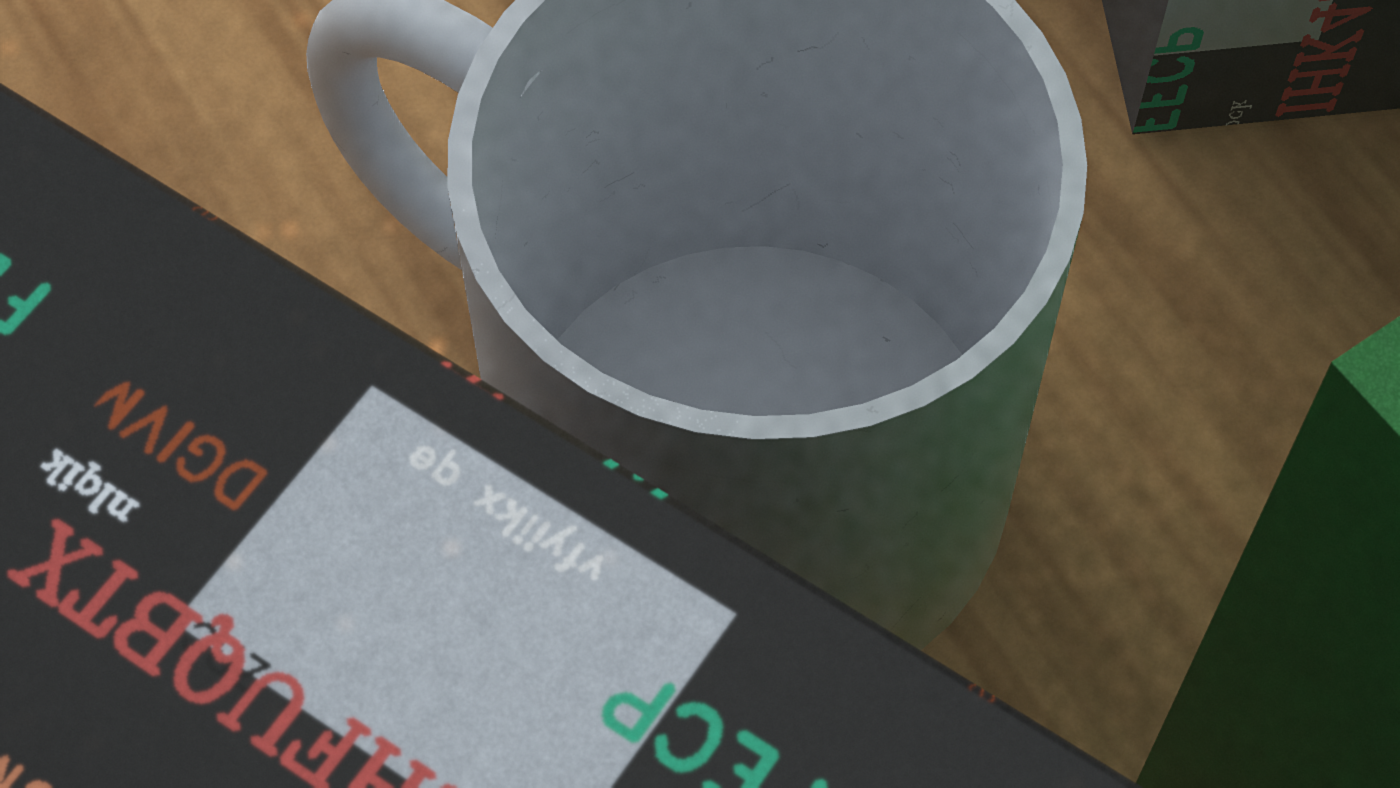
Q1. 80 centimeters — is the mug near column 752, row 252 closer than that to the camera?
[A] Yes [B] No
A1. A

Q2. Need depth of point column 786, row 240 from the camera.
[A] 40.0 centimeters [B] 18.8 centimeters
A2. A

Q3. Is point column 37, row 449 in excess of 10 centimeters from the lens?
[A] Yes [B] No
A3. A

